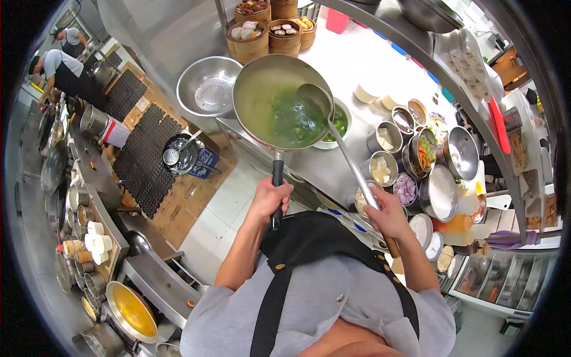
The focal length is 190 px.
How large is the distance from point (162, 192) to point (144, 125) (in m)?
0.76

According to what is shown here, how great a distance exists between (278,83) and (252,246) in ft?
1.40

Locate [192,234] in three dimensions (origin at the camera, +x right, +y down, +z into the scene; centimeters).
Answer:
(-78.1, 50.3, 133.5)

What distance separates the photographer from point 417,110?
2.101 feet

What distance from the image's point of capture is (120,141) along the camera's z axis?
132.2 centimetres

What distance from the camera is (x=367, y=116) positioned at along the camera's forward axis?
697mm

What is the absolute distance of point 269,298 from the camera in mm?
189

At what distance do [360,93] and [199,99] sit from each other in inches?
25.75

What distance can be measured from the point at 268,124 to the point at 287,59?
19.5cm

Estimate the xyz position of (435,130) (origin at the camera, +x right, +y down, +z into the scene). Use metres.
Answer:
(0.688, -0.198, 0.628)

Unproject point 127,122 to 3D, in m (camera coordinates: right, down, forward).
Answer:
(-1.776, -0.575, 1.413)

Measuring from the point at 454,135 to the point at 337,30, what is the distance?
2.01 metres

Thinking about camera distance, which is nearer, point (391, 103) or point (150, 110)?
point (391, 103)

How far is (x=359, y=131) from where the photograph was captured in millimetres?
667

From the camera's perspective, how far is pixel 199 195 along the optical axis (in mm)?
1380

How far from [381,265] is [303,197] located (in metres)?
0.76

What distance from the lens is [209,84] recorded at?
0.60 meters

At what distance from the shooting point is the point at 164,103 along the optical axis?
1496 mm

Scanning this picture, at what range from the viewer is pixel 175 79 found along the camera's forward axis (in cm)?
53.4
